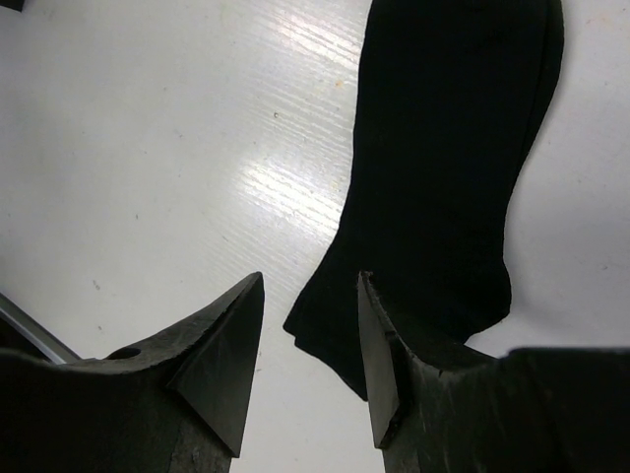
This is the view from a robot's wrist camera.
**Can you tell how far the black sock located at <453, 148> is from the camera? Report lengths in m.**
about 0.199 m

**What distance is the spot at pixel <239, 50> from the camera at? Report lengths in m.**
about 0.238 m

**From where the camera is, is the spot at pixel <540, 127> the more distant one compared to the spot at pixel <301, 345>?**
no

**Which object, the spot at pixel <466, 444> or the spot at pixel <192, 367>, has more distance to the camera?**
the spot at pixel <192, 367>

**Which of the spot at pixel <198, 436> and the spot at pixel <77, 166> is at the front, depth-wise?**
the spot at pixel <198, 436>

